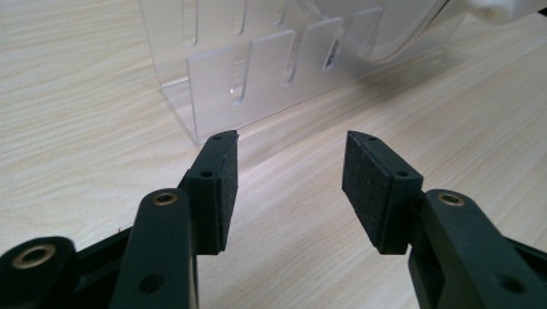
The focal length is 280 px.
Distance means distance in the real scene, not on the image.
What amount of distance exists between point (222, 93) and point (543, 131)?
28.1 cm

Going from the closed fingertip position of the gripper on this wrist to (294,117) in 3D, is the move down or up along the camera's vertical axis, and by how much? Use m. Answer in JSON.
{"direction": "up", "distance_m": 0.030}

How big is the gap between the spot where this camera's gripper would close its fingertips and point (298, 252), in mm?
68

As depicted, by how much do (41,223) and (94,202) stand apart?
2.5 centimetres

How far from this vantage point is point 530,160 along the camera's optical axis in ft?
0.731

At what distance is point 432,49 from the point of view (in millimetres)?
304

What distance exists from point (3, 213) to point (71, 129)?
61mm

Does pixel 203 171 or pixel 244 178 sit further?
pixel 244 178

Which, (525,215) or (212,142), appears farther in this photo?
(525,215)

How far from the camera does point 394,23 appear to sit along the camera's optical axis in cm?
19.6

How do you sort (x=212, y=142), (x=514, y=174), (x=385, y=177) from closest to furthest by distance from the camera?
(x=385, y=177)
(x=212, y=142)
(x=514, y=174)

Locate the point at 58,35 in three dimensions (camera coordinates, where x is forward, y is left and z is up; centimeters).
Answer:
(23.6, 18.3, 10.2)

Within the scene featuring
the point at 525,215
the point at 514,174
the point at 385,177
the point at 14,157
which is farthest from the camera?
the point at 514,174

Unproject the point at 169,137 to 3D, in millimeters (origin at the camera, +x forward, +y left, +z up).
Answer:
(190, 71, 12)

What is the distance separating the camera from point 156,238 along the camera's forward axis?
0.197 ft

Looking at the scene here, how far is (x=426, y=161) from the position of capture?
20.8cm

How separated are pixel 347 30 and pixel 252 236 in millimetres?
147

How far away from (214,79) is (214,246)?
9.7 centimetres

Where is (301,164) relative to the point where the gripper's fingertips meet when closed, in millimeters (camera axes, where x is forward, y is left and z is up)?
(79, -9, -4)

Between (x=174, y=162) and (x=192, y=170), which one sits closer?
(x=192, y=170)

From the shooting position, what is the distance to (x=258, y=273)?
14.5 centimetres

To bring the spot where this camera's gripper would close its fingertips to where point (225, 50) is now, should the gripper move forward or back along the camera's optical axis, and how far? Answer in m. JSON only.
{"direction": "forward", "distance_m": 0.031}

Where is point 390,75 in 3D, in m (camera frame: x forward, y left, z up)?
(0.265, -0.111, 0.076)

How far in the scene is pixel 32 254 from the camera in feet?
0.188

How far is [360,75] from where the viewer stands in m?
0.250

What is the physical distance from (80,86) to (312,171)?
18.1 cm

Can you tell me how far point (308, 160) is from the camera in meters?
0.194
